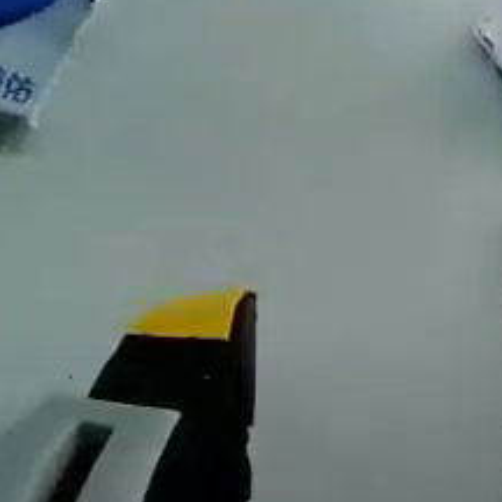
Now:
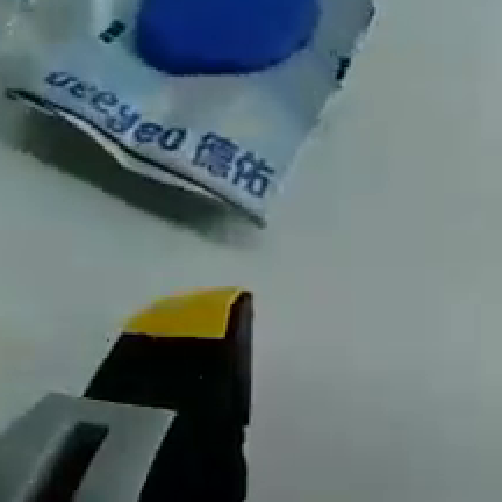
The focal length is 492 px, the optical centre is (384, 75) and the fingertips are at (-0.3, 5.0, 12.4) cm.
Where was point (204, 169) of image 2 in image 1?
out of view
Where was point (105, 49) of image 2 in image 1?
out of view
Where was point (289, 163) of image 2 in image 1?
[49, 76]
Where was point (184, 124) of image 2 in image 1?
out of view
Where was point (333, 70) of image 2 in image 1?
out of view
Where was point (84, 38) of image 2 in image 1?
out of view
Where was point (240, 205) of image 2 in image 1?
[7, 113]
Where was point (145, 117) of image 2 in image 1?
out of view
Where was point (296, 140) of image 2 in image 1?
[54, 58]
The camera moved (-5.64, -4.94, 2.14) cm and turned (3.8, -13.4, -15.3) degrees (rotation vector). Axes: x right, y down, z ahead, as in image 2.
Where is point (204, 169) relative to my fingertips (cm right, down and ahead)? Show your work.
Match in image 1: out of view, so can't triangulate
Depth by eye: about 15.1 cm
Right of the camera: about -5.9 cm
Down from the camera: about 3.1 cm
From the fingertips = (right, down, depth) - fingertips = (-5.9, 3.1, 15.1) - (-0.3, 5.0, 12.4) = (-5.6, -1.9, 2.7) cm
Between the fingers? no
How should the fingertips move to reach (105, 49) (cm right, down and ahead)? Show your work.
Match in image 1: out of view, so can't triangulate
Depth by eye: about 17.2 cm
Right of the camera: about -11.0 cm
Down from the camera: about -1.0 cm
From the fingertips = (right, down, depth) - fingertips = (-11.0, -1.0, 17.2) - (-0.3, 5.0, 12.4) = (-10.7, -6.0, 4.8) cm
Between the fingers? no
